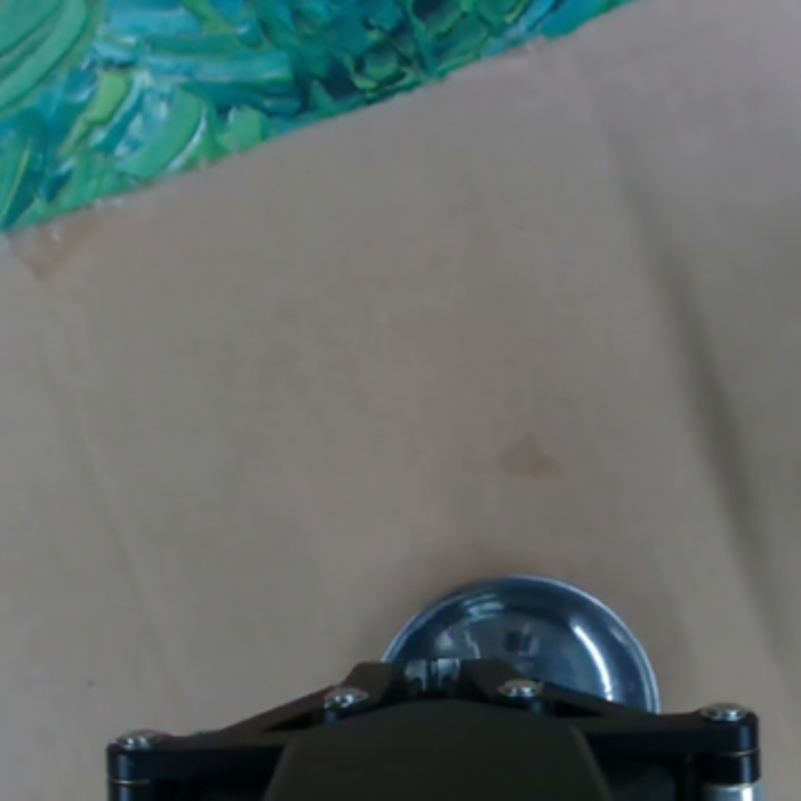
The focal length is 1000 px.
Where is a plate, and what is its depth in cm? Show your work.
Pixel: (517, 635)
Opposite edges: (423, 610), (646, 654)
Span in pixels = √((646 − 423)² + (654 − 610)²) = 227 px
Real span ≈ 6.2 cm
Distance from the camera = focal length × real span ÷ span in pixels = 1000 × 6.2 ÷ 227 = 27.3 cm
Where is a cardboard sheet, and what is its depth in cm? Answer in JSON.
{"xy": [279, 381], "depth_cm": 27.5}
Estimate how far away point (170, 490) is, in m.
0.28
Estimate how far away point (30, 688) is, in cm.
27.9
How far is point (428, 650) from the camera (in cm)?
27.5
